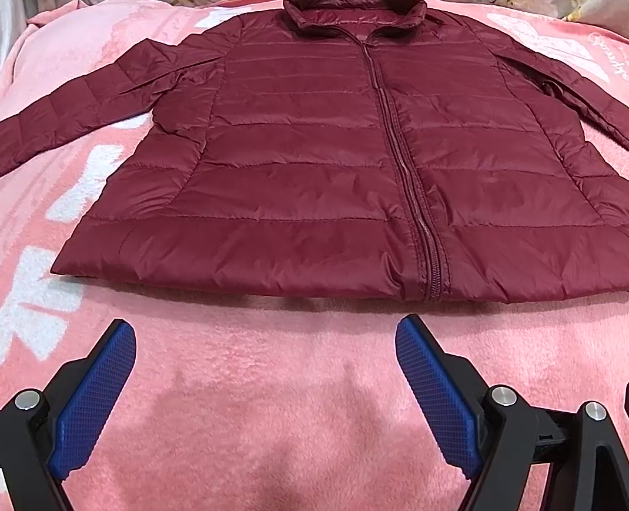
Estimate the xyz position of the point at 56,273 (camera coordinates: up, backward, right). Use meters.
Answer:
(-0.016, -0.212, -0.182)

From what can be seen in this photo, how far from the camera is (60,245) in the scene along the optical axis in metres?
0.25

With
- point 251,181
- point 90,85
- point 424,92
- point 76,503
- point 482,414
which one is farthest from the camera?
point 90,85

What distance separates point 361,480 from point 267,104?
0.32 meters

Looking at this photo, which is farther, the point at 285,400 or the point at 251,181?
the point at 251,181

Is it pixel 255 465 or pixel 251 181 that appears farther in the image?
pixel 251 181

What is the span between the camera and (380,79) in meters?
0.37

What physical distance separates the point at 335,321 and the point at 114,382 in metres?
0.14

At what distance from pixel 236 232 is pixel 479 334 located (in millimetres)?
162

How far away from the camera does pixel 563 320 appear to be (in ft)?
0.67

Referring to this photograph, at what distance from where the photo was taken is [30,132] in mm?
350

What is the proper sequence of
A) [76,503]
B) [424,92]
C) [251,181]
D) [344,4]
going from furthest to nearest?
[344,4] > [424,92] > [251,181] > [76,503]

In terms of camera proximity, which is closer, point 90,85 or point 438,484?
point 438,484

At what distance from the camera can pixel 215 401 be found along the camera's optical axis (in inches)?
7.18

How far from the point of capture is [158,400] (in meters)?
0.18

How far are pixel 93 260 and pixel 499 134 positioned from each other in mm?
350

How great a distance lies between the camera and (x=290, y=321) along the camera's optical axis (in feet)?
0.70

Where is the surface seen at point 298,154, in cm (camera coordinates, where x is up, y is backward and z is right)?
(7.8, -27.5, -1.2)

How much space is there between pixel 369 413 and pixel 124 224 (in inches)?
7.79

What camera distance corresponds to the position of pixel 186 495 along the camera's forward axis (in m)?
0.15

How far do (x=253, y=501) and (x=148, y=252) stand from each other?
0.15m

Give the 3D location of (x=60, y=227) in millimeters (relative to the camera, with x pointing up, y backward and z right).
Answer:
(21, -261, -220)

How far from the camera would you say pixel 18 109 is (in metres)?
0.39
